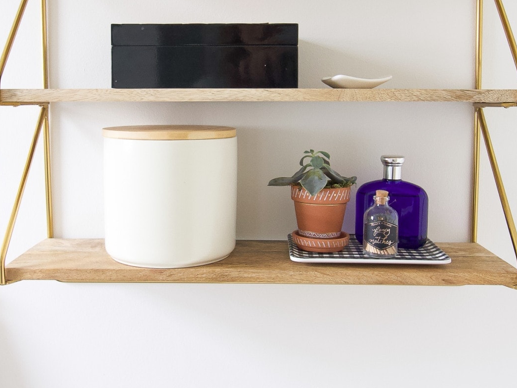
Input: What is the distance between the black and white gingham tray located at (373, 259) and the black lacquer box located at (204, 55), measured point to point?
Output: 30.3cm
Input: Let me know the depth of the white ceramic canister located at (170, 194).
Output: 83.2cm
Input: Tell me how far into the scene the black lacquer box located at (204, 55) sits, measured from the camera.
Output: 85.0cm
